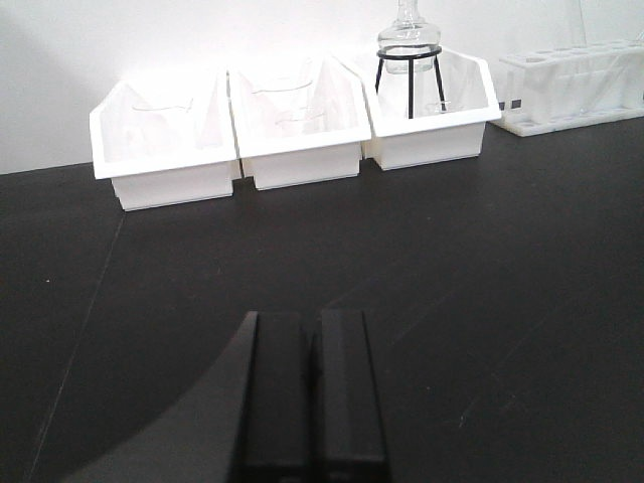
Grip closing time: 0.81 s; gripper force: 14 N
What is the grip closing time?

The grip closing time is 0.81 s.

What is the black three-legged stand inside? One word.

Bin

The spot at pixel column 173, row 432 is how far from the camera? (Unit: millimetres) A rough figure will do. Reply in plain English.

Looks like 72 mm.

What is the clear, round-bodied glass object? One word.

Flask

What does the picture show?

A black bench with three white open bins along the back, a glass vessel on a black stand, a white rack to the right and dark gripper fingers in the foreground.

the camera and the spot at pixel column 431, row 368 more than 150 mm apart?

yep

